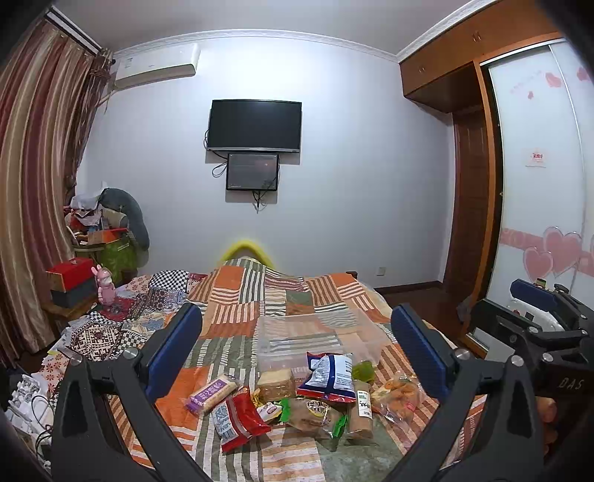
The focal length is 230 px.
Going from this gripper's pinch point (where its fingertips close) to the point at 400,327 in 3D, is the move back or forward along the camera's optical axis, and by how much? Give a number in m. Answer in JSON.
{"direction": "back", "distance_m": 0.030}

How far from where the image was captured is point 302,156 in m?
1.764

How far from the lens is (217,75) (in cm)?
148.9

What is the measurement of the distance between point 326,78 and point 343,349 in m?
2.065

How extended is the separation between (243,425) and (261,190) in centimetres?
166.1

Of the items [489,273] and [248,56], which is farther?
[248,56]

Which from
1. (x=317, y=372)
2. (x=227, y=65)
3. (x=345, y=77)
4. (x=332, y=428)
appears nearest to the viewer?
(x=332, y=428)

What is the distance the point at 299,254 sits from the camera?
192.7cm

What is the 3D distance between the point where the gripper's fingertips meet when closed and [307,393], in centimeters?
26.9

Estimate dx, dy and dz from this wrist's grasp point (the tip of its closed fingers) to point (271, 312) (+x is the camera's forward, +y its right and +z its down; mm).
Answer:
(650, -91, 221)

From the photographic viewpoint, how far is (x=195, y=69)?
140.0 cm

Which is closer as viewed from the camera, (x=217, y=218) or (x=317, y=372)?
(x=317, y=372)

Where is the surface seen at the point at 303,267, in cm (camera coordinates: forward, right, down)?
(195.7, 4.7, 23.7)

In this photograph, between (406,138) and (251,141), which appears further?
(406,138)

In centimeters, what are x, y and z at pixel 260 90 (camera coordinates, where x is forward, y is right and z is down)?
(158.7, -31.2, -124.1)

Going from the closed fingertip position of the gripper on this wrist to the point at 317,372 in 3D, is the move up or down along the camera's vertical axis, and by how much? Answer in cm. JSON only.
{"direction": "down", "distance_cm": 17.7}

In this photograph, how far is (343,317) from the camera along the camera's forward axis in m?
0.757

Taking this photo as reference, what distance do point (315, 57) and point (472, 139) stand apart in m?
1.741

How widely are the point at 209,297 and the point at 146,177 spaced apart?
54.66 inches

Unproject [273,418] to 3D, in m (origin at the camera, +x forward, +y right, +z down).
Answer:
(0.275, -0.038, 0.280)

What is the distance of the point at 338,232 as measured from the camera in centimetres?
194.9

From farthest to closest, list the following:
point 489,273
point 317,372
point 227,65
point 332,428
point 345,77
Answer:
point 345,77
point 227,65
point 489,273
point 317,372
point 332,428

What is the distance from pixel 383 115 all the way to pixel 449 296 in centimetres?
196.5

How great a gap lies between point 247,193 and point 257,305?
3.763ft

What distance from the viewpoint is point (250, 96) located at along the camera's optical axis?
158.5 cm

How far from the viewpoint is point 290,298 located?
87.3 centimetres

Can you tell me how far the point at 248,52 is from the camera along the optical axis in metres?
1.482
